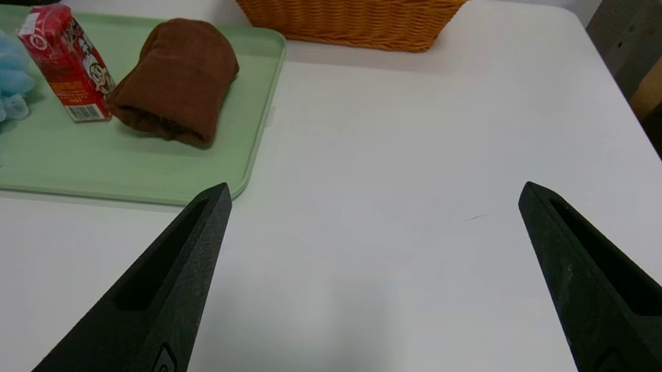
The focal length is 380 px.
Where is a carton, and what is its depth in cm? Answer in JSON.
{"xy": [67, 63], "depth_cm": 31.2}
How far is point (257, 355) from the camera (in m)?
0.247
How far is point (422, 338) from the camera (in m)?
0.260
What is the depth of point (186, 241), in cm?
9.0
